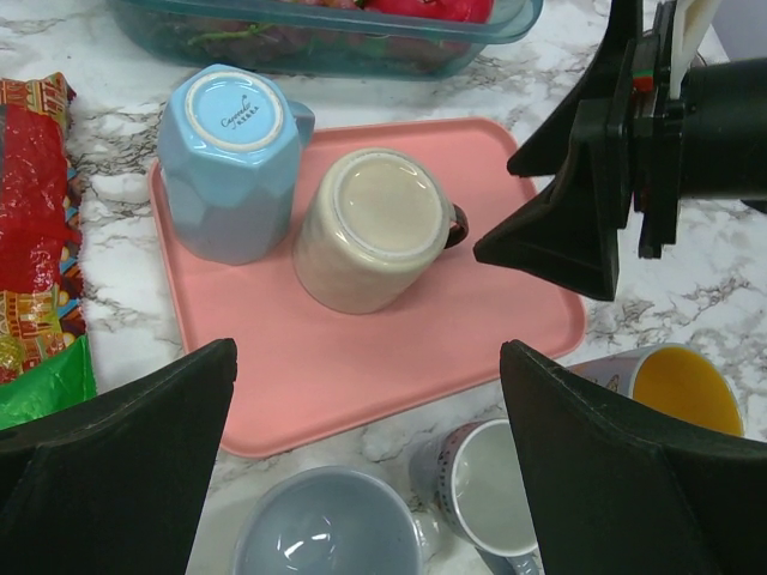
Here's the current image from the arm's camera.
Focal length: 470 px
remaining end effector advance to the mug at [233, 137], in centimetres?
It's 12.6 centimeters.
Left or right: which way must the jaws travel to line up with the mug at [233, 137]?
Left, no doubt.
